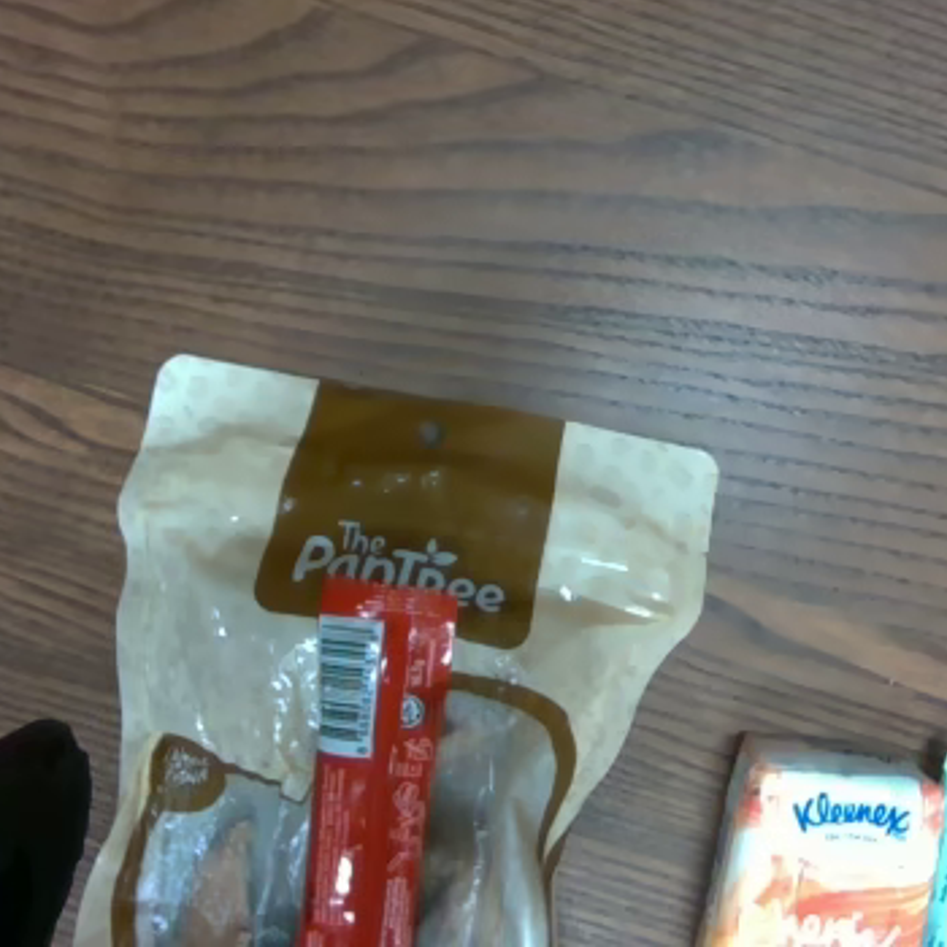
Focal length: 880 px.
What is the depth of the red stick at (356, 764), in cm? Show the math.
Real size ≈ 2.7 cm
Endpoints: (316, 762), (430, 769)
Apparent size = sqrt((430 - 316)^2 + (769 - 762)^2) = 114 px
Distance from the camera = focal length * real size / apparent size = 880 * 2.7 / 114 = 20.8 cm
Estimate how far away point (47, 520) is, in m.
0.244
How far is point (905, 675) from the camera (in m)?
0.251
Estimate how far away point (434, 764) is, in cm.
21.4
